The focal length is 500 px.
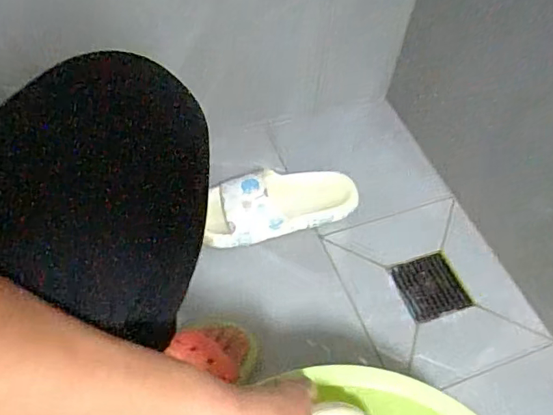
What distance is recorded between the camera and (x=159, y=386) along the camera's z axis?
304 mm

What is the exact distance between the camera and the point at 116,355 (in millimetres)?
296

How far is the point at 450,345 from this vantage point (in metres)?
0.709

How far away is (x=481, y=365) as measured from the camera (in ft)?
2.283

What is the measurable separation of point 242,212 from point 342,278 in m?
0.180

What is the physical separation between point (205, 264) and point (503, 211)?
19.69 inches

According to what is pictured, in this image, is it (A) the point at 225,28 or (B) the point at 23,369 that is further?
(A) the point at 225,28

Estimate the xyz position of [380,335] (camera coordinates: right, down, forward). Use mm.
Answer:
(147, 181, 710)

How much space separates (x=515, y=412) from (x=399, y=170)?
414mm

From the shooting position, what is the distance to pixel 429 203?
0.859m

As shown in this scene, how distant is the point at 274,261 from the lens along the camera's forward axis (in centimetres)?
75.8

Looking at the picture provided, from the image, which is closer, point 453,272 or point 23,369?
point 23,369

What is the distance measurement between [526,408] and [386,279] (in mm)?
255

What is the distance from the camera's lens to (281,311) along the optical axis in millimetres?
722

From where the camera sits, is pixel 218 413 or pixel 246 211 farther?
pixel 246 211

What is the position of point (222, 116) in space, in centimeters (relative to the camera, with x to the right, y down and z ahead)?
(-9.4, -15.7, 87.4)

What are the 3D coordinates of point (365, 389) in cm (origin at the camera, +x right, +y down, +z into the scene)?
(8.7, 17.9, 49.5)

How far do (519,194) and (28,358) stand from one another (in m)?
0.782

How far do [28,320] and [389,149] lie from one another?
73.4 centimetres

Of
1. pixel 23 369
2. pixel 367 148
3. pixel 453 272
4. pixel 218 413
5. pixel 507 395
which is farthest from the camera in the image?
pixel 367 148

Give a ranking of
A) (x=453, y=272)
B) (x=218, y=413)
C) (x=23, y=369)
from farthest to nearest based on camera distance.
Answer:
(x=453, y=272)
(x=218, y=413)
(x=23, y=369)

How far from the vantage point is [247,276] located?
29.15 inches

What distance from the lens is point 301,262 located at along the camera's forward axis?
0.761 m
